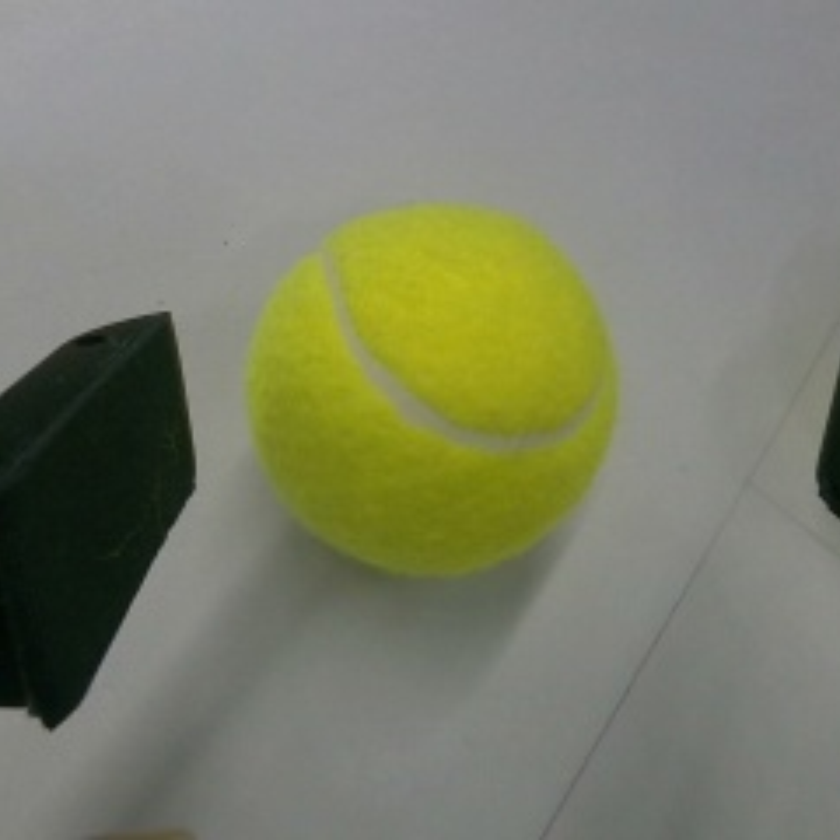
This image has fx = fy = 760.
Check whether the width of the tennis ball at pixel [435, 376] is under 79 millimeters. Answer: Yes
